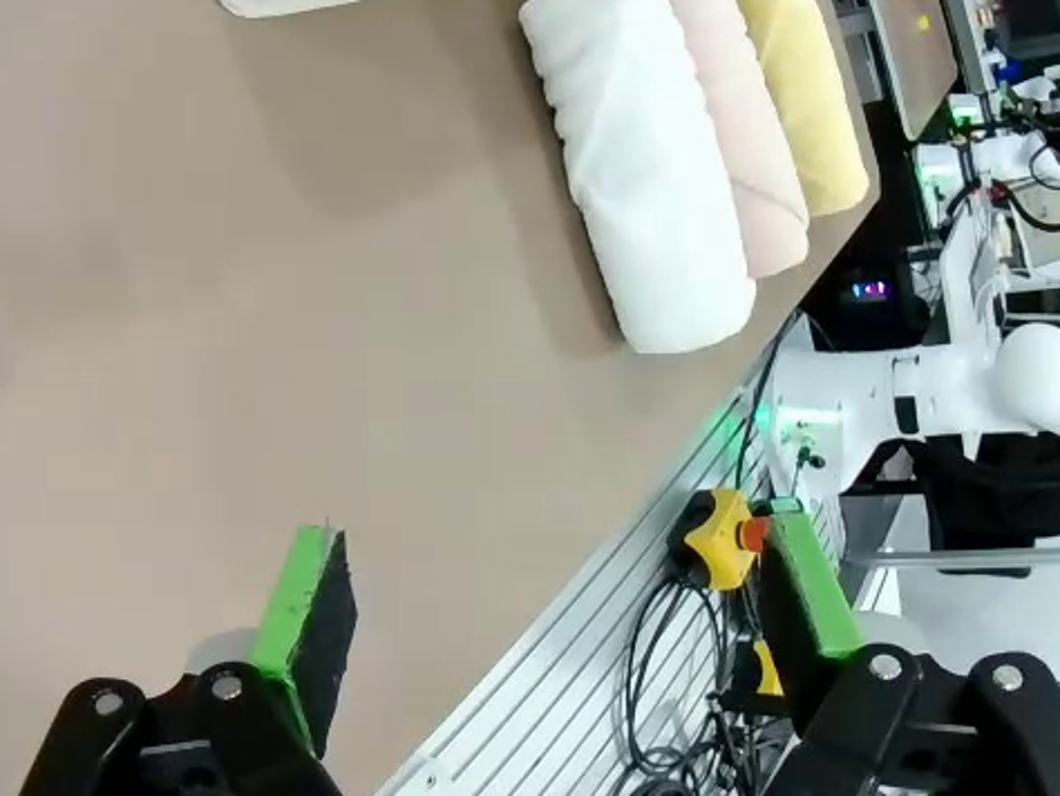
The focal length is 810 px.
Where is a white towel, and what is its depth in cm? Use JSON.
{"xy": [647, 175], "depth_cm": 42.3}
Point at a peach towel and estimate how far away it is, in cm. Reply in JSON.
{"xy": [761, 171], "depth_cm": 54.3}
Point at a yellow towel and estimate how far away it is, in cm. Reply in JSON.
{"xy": [781, 14], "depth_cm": 63.6}
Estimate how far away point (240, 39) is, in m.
0.30
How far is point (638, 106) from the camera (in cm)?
41.4
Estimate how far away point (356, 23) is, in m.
0.35
